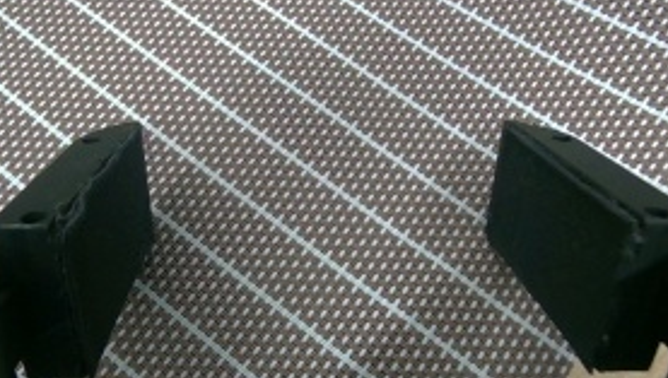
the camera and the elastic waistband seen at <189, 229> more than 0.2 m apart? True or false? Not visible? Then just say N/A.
N/A
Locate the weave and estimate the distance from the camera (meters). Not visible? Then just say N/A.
<324, 109>, 0.113 m
